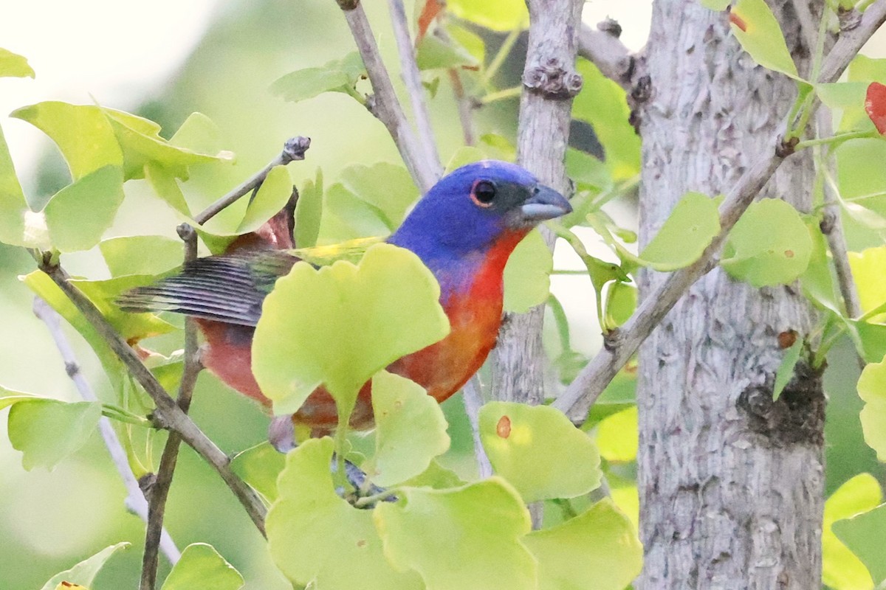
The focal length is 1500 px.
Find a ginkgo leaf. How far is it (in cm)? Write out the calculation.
Location: (345, 325)
Edges: (256, 373), (433, 276)
Size in the image = √((433 − 256)² + (373 − 276)²) = 202 px
Real size ≈ 4.4 cm
Depth = focal length × real size / size in the image = 1500 × 4.4 / 202 = 32.7 cm
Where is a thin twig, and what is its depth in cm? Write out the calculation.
Location: (159, 394)
Edges: (44, 256), (262, 535)
Size in the image = √((262 − 44)² + (535 − 256)²) = 354 px
Real size ≈ 9.0 cm
Depth = focal length × real size / size in the image = 1500 × 9.0 / 354 = 38.1 cm
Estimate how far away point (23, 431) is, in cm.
38.1
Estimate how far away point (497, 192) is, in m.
0.47
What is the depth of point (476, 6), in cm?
55.6
